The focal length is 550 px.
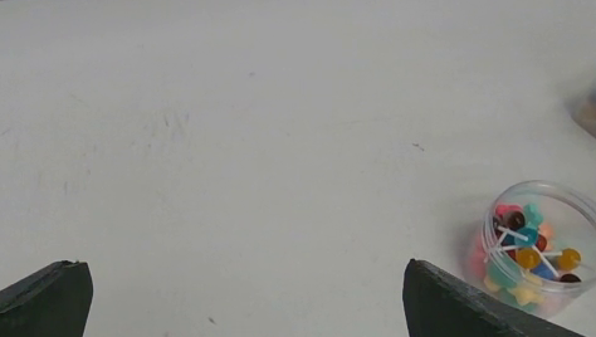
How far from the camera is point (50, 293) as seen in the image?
0.115 meters

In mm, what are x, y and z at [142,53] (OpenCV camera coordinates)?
(-167, -122, 579)

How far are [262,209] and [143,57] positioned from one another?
0.232 meters

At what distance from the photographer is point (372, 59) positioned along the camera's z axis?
56.3 cm

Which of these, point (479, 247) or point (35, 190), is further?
point (35, 190)

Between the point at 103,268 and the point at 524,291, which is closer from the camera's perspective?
the point at 524,291

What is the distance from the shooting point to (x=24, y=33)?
605 millimetres

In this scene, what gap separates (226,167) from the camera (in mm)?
487

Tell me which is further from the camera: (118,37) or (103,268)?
(118,37)

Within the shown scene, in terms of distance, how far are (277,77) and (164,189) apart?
165mm

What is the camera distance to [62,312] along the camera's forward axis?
0.122m

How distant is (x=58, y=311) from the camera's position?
11.9 centimetres

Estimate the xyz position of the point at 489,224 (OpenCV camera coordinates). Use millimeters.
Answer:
(131, 39, 389)

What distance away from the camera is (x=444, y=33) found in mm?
583

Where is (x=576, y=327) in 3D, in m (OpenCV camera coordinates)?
(0.197, 0.114, 0.399)

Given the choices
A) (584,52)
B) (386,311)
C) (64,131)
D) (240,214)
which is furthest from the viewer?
(584,52)

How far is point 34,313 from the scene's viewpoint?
0.105 meters

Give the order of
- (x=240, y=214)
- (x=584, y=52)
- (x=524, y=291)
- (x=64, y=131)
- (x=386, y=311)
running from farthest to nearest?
(x=584, y=52) > (x=64, y=131) > (x=240, y=214) > (x=386, y=311) > (x=524, y=291)

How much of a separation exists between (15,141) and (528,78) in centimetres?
49.7

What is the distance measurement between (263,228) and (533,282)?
0.203m

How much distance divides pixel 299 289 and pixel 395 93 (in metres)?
0.221

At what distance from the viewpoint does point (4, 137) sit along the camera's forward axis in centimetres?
51.5

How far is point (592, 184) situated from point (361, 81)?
22.0cm
